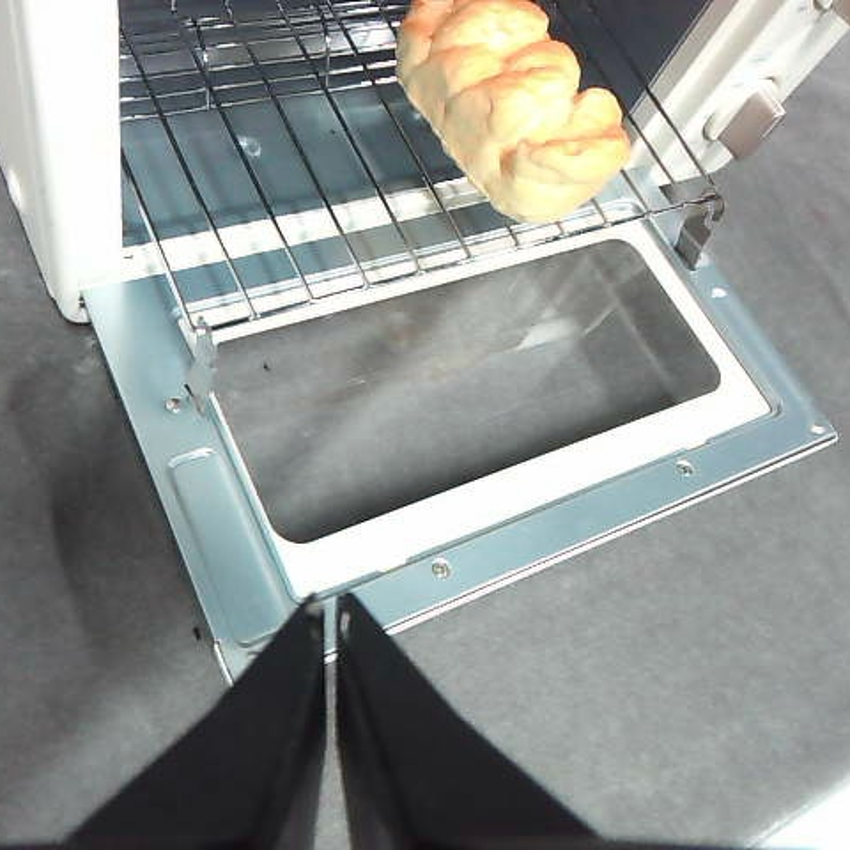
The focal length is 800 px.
Input: Tell me how far the end effector's fingertips are from the bread at (537, 142). (in m) Just the number.
Output: 0.240
Input: Tell me how far the end effector's fingertips are from the oven at (402, 397). (in m) Just the number.
Output: 0.246
Input: Tell me how far the end effector's fingertips are from the rack at (289, 185). (in m) Just the number.
Output: 0.280
